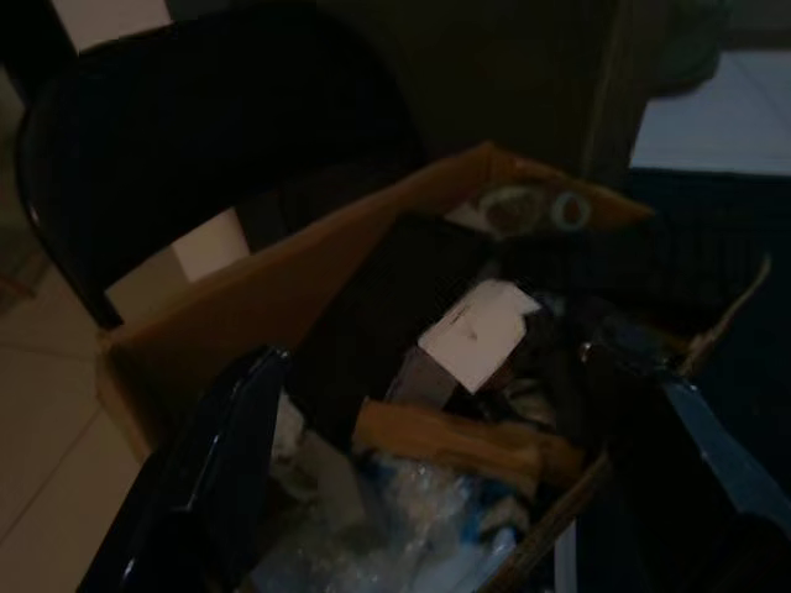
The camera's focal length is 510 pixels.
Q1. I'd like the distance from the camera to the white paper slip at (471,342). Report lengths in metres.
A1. The camera is separated from the white paper slip at (471,342) by 0.347m.

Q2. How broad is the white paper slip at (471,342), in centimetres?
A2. The white paper slip at (471,342) is approximately 7.6cm in width.

